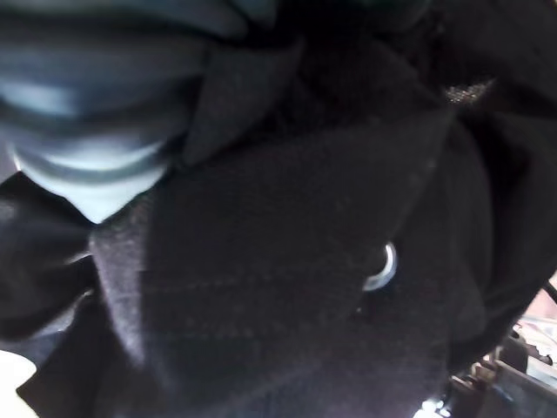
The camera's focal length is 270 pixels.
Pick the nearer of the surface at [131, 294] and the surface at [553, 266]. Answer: The surface at [131, 294].
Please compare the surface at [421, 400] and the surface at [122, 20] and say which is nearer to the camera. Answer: The surface at [122, 20].
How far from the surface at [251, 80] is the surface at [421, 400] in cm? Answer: 8.4 centimeters.
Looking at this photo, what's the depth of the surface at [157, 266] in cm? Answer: 6.1 centimeters.
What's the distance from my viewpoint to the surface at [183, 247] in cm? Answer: 5.9 centimeters.
